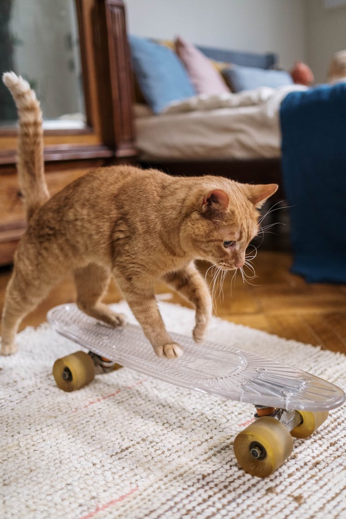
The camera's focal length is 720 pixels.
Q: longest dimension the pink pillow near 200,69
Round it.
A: It's 0.5 m long.
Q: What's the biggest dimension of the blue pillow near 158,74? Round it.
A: Roughly 0.5 m at its longest.
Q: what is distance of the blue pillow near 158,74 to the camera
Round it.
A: Roughly 4.5 m.
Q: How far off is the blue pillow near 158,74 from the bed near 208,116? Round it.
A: Just about 0.6 m.
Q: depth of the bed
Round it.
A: Maybe 4.1 m.
